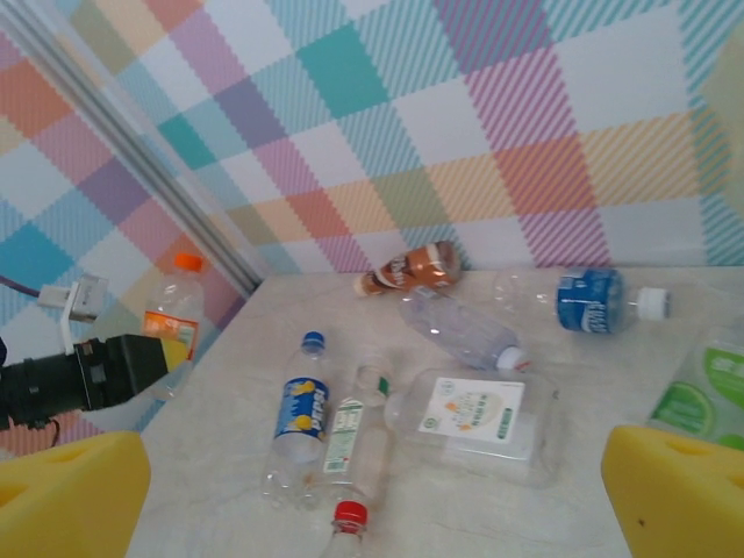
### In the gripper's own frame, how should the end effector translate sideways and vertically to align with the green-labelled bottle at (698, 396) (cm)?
Right by 22.8 cm; down by 13.9 cm.

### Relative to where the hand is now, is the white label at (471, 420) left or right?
Right.

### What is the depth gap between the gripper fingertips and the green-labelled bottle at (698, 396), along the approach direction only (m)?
0.180 m.

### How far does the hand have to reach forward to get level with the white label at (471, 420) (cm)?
23.8 cm.

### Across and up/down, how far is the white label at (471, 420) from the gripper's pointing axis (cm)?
Right by 8.9 cm; down by 21.4 cm.

